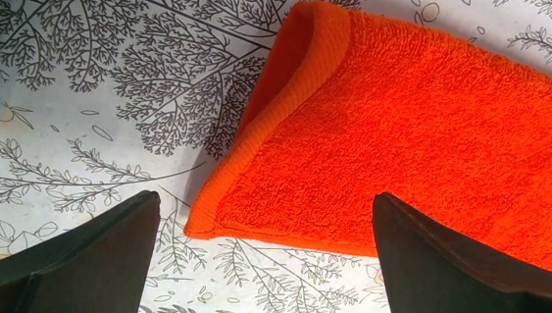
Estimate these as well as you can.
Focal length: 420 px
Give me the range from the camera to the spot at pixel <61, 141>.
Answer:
0.16 meters
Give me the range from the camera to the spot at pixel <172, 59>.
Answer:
0.15 meters
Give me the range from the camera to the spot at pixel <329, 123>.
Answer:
0.17 meters
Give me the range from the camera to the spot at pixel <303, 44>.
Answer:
0.14 meters
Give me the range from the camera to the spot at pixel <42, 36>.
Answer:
0.13 meters
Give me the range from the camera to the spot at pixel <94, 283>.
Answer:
0.10 meters
